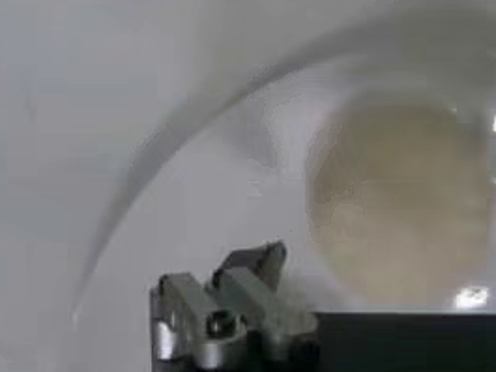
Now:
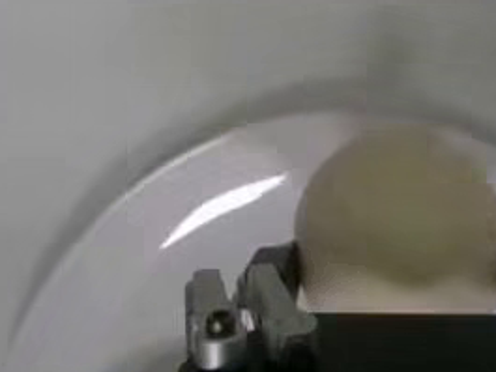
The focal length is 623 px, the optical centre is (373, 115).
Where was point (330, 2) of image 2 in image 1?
out of view
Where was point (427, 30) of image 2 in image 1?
out of view
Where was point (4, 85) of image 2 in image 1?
out of view
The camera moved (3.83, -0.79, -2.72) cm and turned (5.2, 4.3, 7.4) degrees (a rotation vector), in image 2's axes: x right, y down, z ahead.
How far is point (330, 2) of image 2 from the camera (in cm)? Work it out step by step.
Same point in image 1: out of view, so can't triangulate
Depth ≈ 34.7 cm
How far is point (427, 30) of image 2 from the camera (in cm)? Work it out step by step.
Same point in image 1: out of view, so can't triangulate
Depth ≈ 34.8 cm
